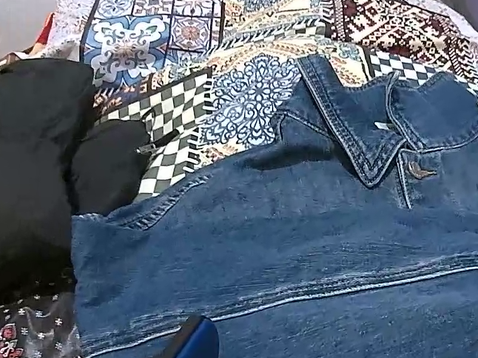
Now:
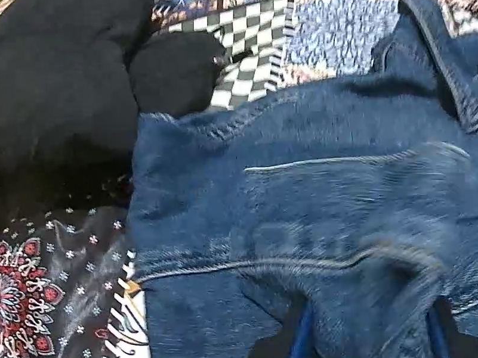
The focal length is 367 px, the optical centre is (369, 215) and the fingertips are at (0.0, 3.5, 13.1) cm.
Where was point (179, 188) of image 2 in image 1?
[112, 276]
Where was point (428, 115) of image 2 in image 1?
[327, 178]
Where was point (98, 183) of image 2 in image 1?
[58, 271]
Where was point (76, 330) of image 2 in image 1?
out of view
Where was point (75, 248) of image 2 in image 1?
[45, 330]
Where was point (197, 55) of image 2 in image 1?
[123, 148]
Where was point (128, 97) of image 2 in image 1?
[64, 199]
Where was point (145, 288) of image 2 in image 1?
out of view
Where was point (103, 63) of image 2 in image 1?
[47, 165]
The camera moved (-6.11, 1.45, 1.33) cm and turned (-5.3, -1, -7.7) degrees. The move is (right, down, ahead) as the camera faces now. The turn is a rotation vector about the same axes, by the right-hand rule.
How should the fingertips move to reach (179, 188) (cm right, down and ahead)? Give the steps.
Match in image 1: (112, 276)
Lens distortion: too large to triangulate
Depth ≈ 18.5 cm
Right of the camera ≈ -10.6 cm
Down from the camera ≈ -1.5 cm
From the fingertips = (right, down, depth) - fingertips = (-10.6, -1.5, 18.5) - (0.0, 3.5, 13.1) = (-10.6, -5.0, 5.4) cm
Between the fingers? no
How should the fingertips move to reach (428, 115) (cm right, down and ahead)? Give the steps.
Match in image 1: (327, 178)
Lens distortion: small
Corrected for the turn = (327, 178) rotated by (5.3, 1, 7.7) degrees = (341, 139)
Disparity in x = 341 - 428 = -87 px
Pixels from centre = 341 - 369 = -28 px
Depth = (focal length × move right - pixels from centre × move ahead) / disparity = (367 × (-6.11) - (-28) × 1.33) / (-87) = (-2242.37 - (-37.24)) / (-87) = -2205.13 / (-87) = 25.3 cm
Right of the camera ≈ 4.2 cm
Down from the camera ≈ -7.1 cm
From the fingertips = (right, down, depth) - fingertips = (4.2, -7.1, 25.3) - (0.0, 3.5, 13.1) = (4.2, -10.6, 12.2) cm
Between the fingers? no
